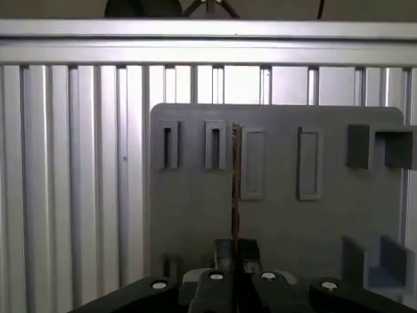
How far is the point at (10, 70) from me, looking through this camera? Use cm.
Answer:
Somewhere near 28 centimeters.
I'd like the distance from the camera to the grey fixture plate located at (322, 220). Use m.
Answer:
0.29 meters or so.
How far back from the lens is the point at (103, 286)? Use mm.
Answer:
The camera is 302 millimeters from the point at (103, 286).
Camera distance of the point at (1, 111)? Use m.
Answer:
0.29 meters from the camera.
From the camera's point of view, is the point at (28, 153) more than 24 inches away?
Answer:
no
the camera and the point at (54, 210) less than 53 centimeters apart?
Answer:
yes
